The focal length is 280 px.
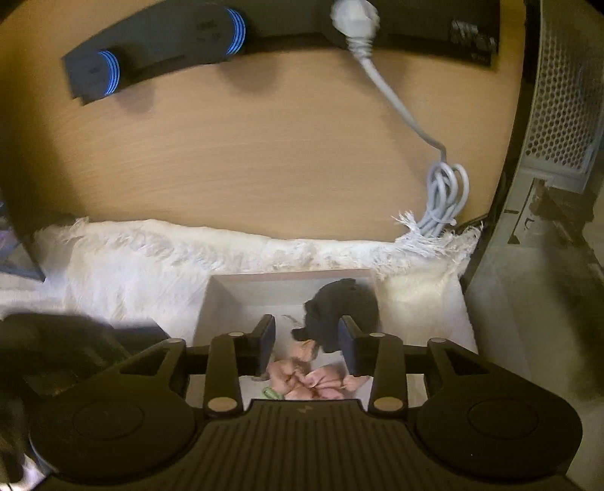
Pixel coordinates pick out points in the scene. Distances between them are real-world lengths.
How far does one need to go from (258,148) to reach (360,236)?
6.81 inches

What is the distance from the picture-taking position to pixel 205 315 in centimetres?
28.3

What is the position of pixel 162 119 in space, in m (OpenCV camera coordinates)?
(-0.173, -0.165, 0.280)

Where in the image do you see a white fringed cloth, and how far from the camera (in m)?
(132, 264), 0.355 m

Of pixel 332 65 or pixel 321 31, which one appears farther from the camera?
pixel 332 65

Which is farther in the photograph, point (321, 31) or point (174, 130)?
point (174, 130)

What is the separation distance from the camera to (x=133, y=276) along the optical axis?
1.170 feet

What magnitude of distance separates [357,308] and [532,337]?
17.4cm

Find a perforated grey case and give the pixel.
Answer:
(559,94)

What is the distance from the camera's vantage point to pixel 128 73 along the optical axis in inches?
8.58

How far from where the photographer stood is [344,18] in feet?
0.477

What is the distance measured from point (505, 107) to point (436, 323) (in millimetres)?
264

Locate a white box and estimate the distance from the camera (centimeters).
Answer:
(287, 281), 31.6 centimeters

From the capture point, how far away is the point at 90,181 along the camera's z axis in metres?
0.345

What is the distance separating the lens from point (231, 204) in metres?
0.358

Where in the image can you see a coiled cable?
(442, 196)

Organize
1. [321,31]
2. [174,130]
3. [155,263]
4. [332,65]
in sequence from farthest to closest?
[155,263] > [174,130] > [332,65] > [321,31]

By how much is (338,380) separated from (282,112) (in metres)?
0.278

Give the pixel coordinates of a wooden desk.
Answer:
(264, 151)

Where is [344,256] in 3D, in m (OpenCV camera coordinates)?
(0.046, 0.001, 0.324)

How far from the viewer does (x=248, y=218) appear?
37.0 cm

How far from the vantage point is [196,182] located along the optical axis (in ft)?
1.118
